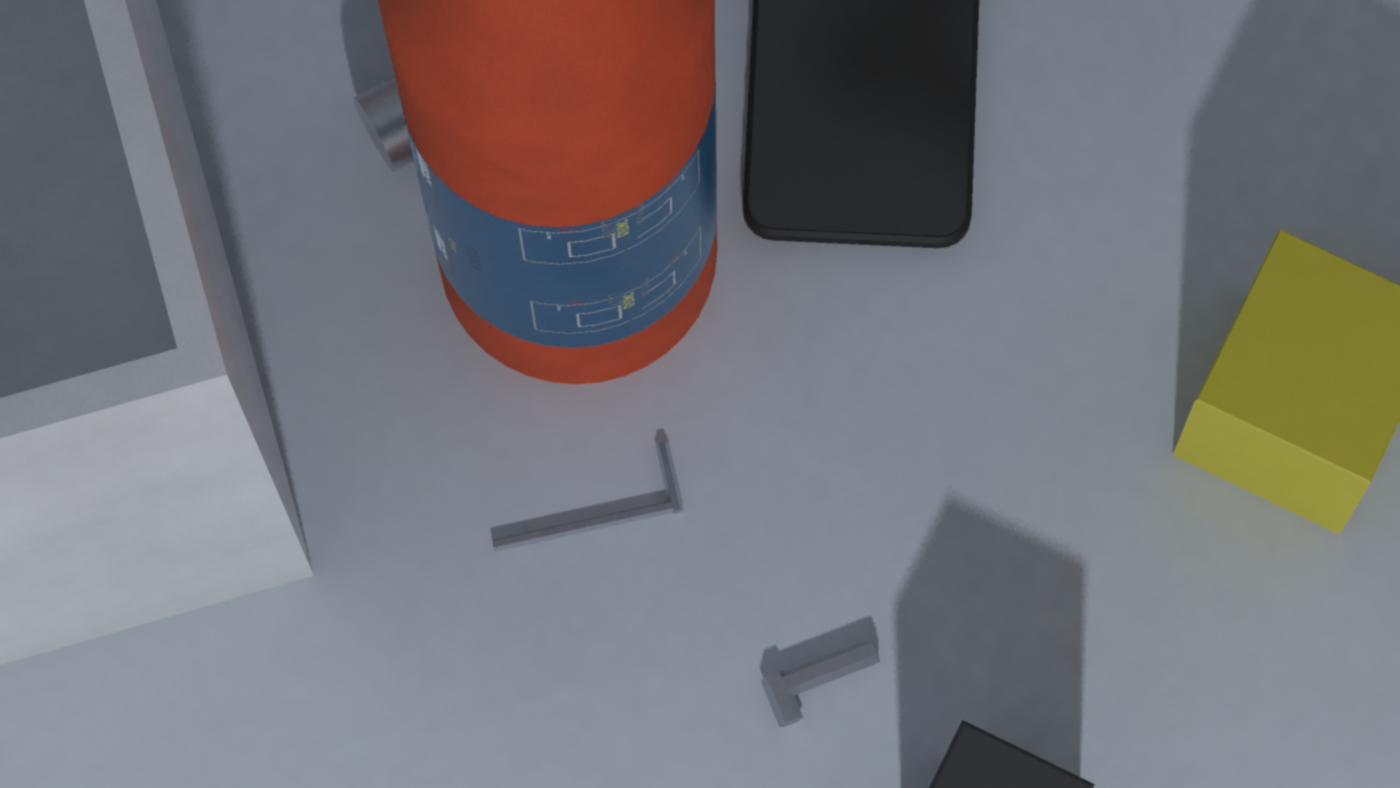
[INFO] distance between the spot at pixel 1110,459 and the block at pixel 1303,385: 0.08 m
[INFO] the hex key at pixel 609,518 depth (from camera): 1.23 m
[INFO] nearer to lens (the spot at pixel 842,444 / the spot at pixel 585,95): The spot at pixel 585,95
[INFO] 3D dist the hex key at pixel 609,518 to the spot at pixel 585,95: 0.24 m
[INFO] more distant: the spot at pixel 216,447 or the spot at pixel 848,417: The spot at pixel 848,417
